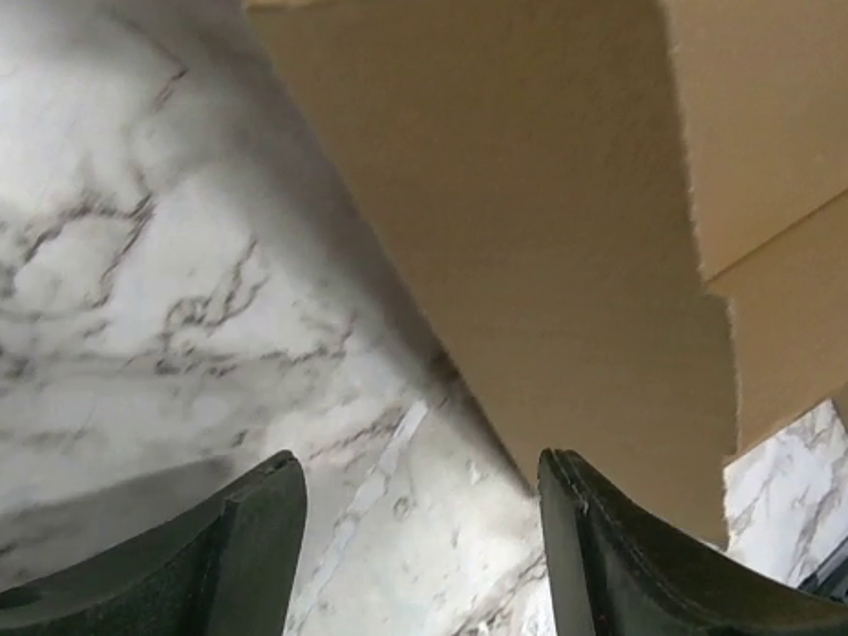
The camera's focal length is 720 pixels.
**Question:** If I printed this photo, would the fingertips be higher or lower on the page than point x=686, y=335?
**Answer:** Lower.

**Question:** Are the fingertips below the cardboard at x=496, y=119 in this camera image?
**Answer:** Yes.

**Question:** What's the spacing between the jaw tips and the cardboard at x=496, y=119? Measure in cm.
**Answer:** Roughly 7.4 centimetres.

